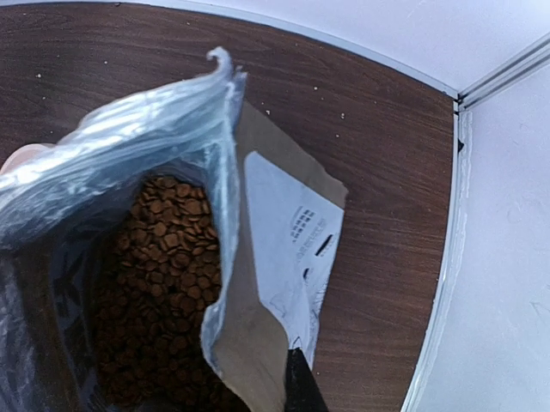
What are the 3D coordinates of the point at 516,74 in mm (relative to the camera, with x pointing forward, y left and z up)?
(352, -409, 225)

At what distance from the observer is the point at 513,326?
0.291 m

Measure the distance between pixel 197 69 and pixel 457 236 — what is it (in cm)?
50.7

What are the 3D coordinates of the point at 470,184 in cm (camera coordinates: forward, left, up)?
(45.5, -35.1, 3.7)

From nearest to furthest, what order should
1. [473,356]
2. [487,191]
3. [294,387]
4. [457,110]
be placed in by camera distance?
[294,387] → [473,356] → [487,191] → [457,110]

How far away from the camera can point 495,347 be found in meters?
0.308

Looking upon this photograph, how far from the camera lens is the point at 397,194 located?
0.420 metres

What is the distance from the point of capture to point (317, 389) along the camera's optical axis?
0.065m

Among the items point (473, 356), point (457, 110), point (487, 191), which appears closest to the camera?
point (473, 356)

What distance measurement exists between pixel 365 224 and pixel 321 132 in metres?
0.147

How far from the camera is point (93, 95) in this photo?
0.364m

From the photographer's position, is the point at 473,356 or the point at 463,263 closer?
the point at 473,356

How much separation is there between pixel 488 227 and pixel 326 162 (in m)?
0.295

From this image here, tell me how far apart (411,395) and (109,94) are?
70.0 cm

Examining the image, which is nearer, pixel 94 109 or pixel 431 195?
pixel 94 109

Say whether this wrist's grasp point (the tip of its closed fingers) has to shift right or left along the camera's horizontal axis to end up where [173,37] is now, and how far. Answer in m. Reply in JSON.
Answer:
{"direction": "left", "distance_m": 0.173}

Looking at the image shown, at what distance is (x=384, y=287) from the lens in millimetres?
398

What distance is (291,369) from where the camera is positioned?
0.075m

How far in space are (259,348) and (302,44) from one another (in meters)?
0.469

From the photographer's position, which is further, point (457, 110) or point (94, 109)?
point (457, 110)

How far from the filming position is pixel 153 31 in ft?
1.288

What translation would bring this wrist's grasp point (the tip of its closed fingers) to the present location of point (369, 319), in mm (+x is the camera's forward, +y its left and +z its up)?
(296, -129, -113)

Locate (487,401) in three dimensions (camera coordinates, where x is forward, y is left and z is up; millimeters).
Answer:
(276, -300, -284)

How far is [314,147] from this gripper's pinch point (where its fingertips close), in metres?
0.345

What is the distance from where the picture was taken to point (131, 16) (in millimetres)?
390

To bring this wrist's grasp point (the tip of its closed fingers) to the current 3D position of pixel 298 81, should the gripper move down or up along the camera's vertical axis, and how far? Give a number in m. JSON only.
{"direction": "up", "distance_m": 0.242}

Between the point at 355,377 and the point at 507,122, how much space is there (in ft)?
1.611
